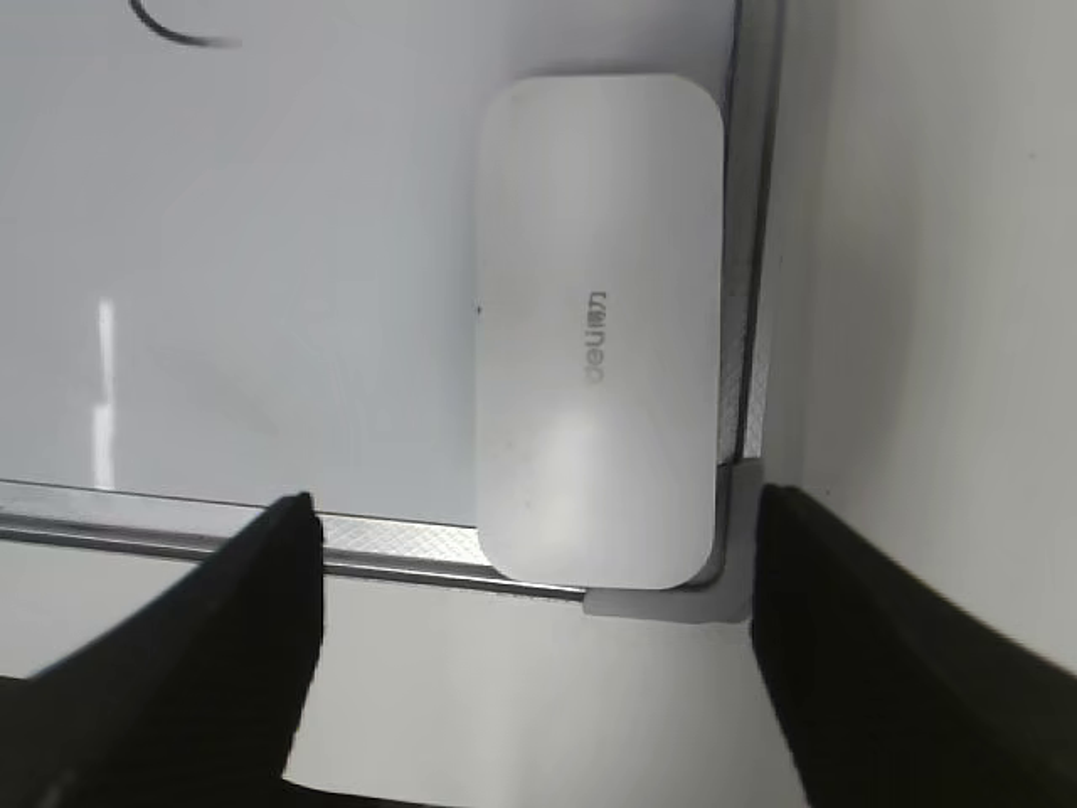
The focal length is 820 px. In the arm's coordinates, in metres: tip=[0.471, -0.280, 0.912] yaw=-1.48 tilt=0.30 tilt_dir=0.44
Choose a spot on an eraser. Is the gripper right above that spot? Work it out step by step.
Eraser: pixel (589, 322)
Spot straight below the gripper: (567, 410)
Offset right in the picture ≈ 0.006 m
Offset up in the picture ≈ 0.024 m
Picture right, in the arm's axes = (cos(yaw), sin(yaw)) = (cos(-1.48), sin(-1.48)) = (0.091, -0.996)
Picture up, in the arm's axes = (-sin(yaw), cos(yaw)) = (0.996, 0.091)
Move = offset right × picture right + offset up × picture up = 0.006 × (0.091, -0.996) + 0.024 × (0.996, 0.091) = (0.024, -0.004) m
Target = tip + move = (0.471, -0.280) + (0.024, -0.004) = (0.495, -0.284) m
Distance to move = √(0.024² + (-0.004)²) = 0.024 m
Lined up (within 0.02 m)? 0.024 ≥ 0.02, so no
